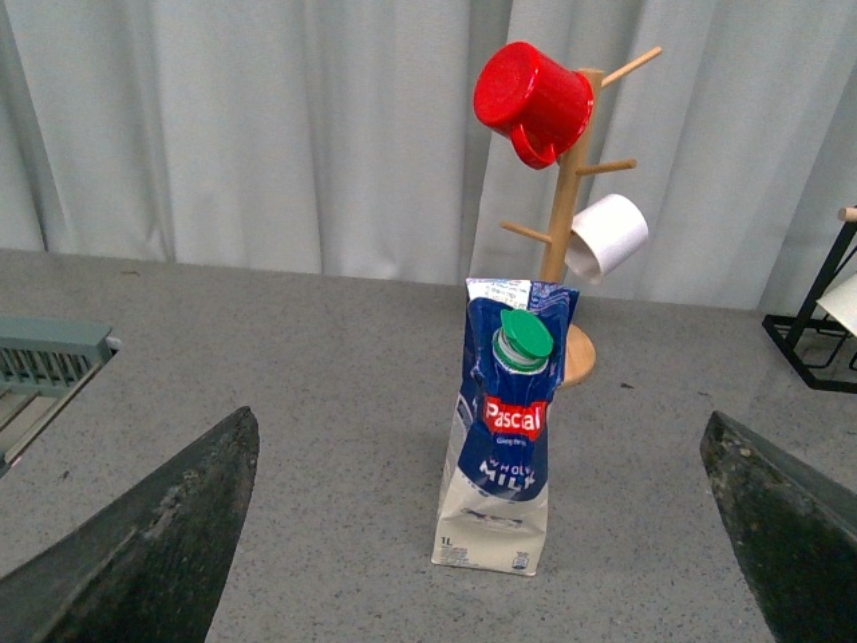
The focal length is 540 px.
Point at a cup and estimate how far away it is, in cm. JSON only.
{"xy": [533, 101], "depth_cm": 39.2}
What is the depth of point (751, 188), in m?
0.618
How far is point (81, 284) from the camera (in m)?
0.668
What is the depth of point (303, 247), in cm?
70.6
